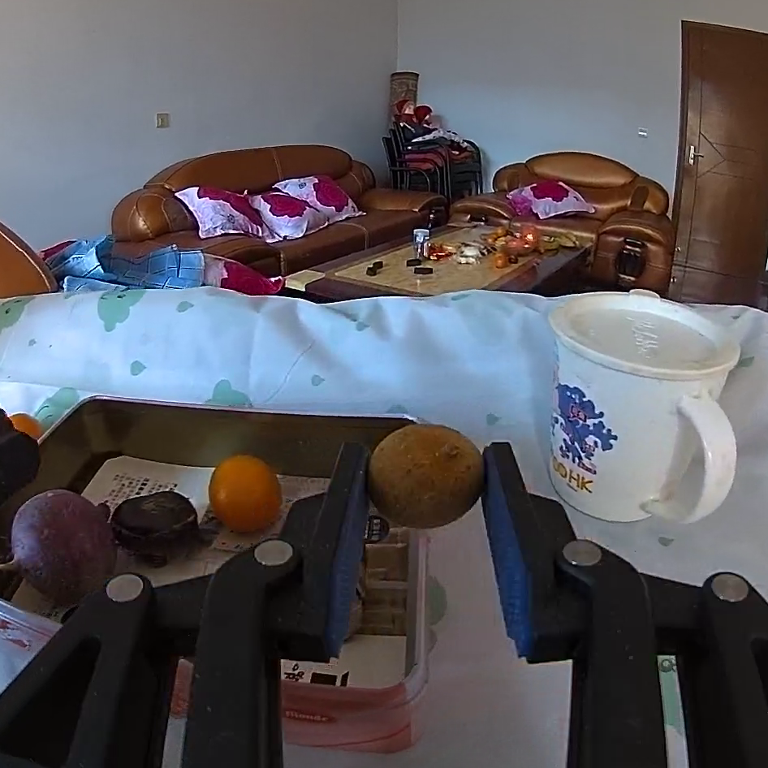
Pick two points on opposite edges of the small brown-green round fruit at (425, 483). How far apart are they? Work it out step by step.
True span ≈ 2.4 cm
Edge pixels: (425, 424), (425, 528)
Apparent span = 528 − 424 = 104 px
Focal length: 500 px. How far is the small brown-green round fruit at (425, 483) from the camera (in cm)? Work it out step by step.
Depth = focal length × true span ÷ apparent span = 500 × 2.4 ÷ 104 = 11.5 cm
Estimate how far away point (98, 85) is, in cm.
206.9
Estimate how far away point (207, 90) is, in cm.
272.6
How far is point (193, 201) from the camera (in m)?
2.342
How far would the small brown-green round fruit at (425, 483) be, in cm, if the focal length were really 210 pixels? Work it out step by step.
Depth = focal length × true span ÷ apparent span = 210 × 2.4 ÷ 104 = 4.8 cm
